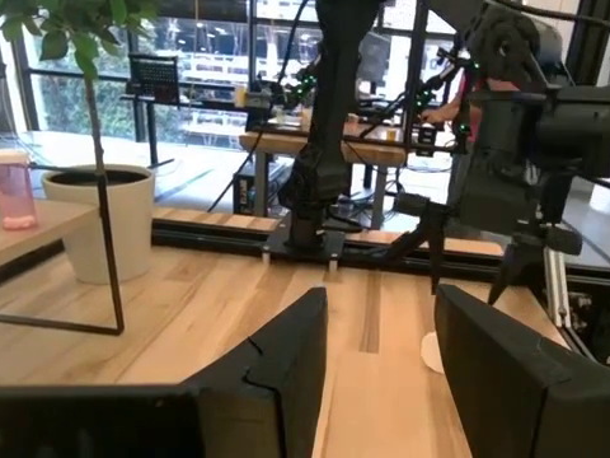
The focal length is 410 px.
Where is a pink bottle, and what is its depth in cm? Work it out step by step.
Pixel: (5, 160)
Opposite edges: (5, 149), (17, 230)
Size in the image = √((17 − 5)² + (230 − 149)²) = 82 px
True size ≈ 6.4 cm
Distance = focal length × true size / size in the image = 410 × 6.4 / 82 = 32.0 cm
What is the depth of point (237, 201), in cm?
272.2
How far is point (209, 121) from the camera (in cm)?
419.9
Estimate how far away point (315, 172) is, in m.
0.602
